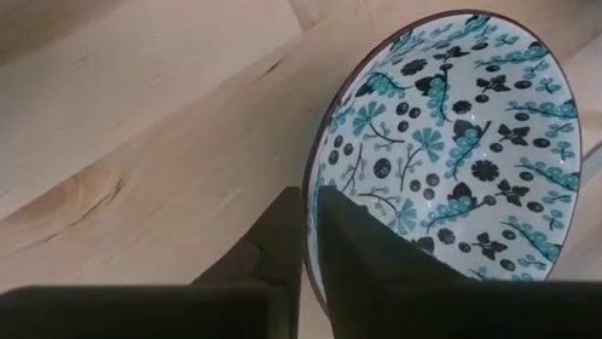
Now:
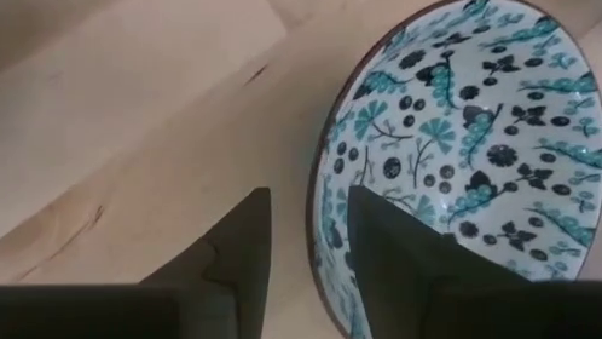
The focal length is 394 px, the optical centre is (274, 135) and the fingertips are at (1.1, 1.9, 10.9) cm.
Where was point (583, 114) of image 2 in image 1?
[562, 138]
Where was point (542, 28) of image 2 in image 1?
[533, 52]
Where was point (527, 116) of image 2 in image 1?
[512, 135]
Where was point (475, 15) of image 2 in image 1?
[476, 31]
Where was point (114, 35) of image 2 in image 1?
[145, 22]
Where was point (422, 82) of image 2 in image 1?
[420, 91]
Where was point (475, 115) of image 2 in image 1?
[465, 130]
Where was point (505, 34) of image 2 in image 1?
[500, 54]
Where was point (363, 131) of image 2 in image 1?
[360, 129]
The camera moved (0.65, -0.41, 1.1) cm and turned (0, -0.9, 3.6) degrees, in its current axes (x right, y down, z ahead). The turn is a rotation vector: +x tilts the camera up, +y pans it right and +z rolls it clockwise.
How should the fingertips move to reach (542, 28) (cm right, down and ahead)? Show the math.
Same point in image 1: (533, 52)
Lens distortion: small
With the camera's turn undone = (533, 52) rotated by (0, 0.9, -3.6) degrees = (536, 35)
Shift in y = 35 − 28 = 7 px, too small to triangulate
Estimated depth ≈ 11.9 cm
Right of the camera = (x − centre x) × depth / focal length = (542 − 274) × 11.9 / 394 = 8.1 cm
Down from the camera = (y − centre y) × depth / focal length = (28 − 135) × 11.9 / 394 = -3.2 cm
From the fingertips = (right, down, depth) − fingertips = (8.1, -3.2, 11.9) − (1.1, 1.9, 10.9) = (7.0, -5.1, 1.0) cm
Between the fingers? no
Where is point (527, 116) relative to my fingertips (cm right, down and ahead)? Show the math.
Same point in image 1: (512, 135)
Lens distortion: small
With the camera's turn undone = (512, 135) rotated by (0, 0.9, -3.6) degrees = (520, 120)
Shift in x = 520 − 527 = -7 px, too small to triangulate
Estimated depth ≈ 14.2 cm
Right of the camera = (x − centre x) × depth / focal length = (527 − 274) × 14.2 / 394 = 9.1 cm
Down from the camera = (y − centre y) × depth / focal length = (116 − 135) × 14.2 / 394 = -0.7 cm
From the fingertips = (right, down, depth) − fingertips = (9.1, -0.7, 14.2) − (1.1, 1.9, 10.9) = (8.0, -2.6, 3.3) cm
Between the fingers? no
